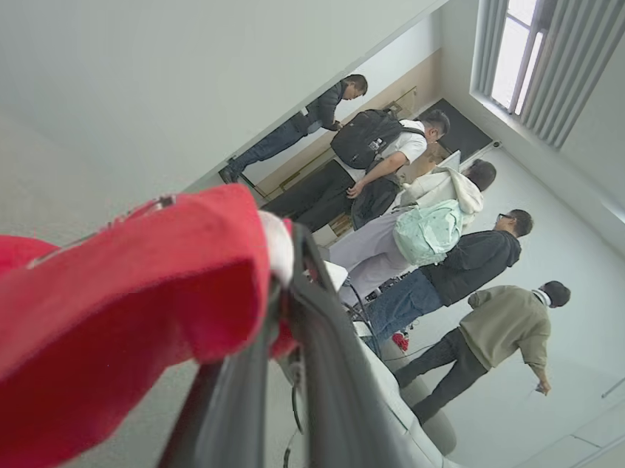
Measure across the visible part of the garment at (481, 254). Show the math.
Actual span ≈ 50.9 cm
Opposite edges: (435, 287), (511, 234)
Span in pixels = √((511 − 435)² + (287 − 234)²) = 93 px
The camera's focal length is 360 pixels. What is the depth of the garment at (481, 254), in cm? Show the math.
Distance from the camera = focal length × actual span ÷ span in pixels = 360 × 50.9 ÷ 93 = 197.0 cm
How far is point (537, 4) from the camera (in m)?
1.978
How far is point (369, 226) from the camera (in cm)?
202.0
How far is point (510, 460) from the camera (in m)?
2.682
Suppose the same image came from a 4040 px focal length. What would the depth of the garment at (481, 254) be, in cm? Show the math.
Distance from the camera = focal length × actual span ÷ span in pixels = 4040 × 50.9 ÷ 93 = 2211.1 cm
